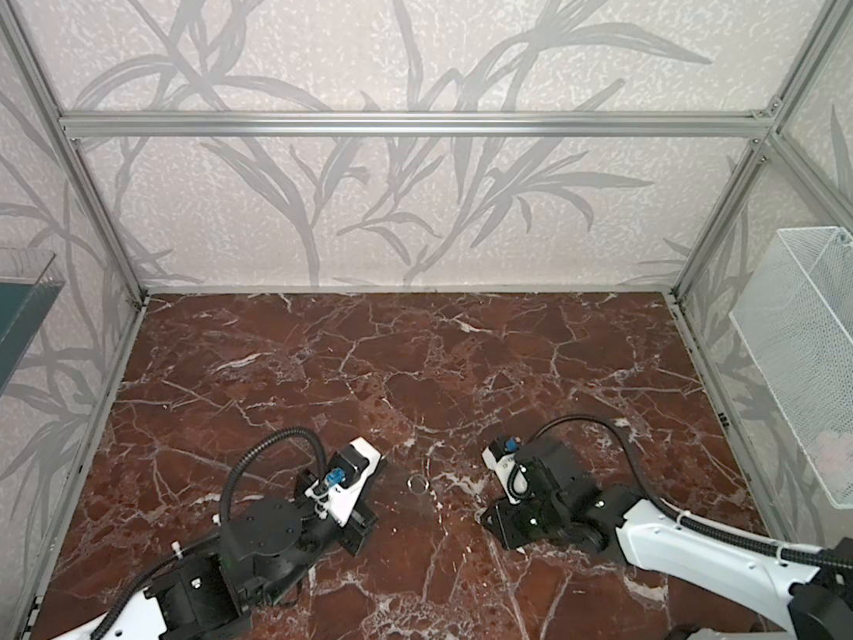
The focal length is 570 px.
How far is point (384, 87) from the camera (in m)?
0.940
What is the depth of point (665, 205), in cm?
112.9
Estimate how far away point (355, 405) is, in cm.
105.8
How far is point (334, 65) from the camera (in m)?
0.910
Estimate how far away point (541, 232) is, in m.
1.176
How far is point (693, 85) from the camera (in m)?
0.943
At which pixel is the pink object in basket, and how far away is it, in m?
(832, 445), 0.752 m
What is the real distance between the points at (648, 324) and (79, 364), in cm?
113.2
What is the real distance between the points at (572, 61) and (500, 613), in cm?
85.2
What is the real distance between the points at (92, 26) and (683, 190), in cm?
105.8
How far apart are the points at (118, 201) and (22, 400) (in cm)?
41.2
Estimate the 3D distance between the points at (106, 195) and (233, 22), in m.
0.422
